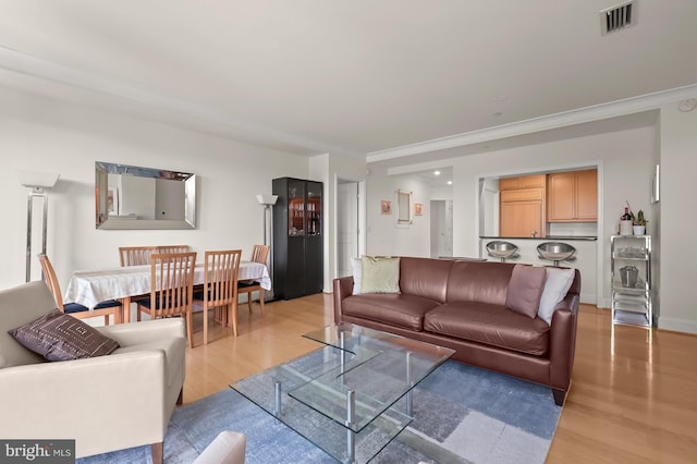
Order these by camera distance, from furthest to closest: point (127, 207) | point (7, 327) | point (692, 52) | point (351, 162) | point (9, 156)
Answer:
point (351, 162)
point (127, 207)
point (9, 156)
point (692, 52)
point (7, 327)

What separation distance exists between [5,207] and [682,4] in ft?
19.1

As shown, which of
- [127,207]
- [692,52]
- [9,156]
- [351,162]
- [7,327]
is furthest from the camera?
[351,162]

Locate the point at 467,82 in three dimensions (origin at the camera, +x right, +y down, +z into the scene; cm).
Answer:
(119, -150, 316)

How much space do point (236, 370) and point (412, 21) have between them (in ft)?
9.75

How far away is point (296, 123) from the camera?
437 centimetres

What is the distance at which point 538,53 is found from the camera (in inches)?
105

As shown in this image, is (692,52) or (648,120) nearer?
(692,52)

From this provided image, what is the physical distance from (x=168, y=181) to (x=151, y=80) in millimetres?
1430

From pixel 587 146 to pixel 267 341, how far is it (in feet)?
16.8

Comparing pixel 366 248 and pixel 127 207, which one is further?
pixel 366 248

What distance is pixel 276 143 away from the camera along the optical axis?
4938mm

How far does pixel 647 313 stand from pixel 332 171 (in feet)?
15.7

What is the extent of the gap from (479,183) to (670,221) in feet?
8.53

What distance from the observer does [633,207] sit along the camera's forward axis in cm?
432

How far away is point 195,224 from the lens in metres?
4.44

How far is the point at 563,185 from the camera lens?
20.1ft

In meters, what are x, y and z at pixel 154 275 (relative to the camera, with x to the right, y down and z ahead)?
(-1.78, 0.39, 2.90)

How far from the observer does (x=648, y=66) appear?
2873mm

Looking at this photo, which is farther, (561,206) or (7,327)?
(561,206)

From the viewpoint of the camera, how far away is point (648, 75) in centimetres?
304

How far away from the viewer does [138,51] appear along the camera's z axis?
262cm

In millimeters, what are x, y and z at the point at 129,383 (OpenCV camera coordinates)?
(-976, 676, 1407)
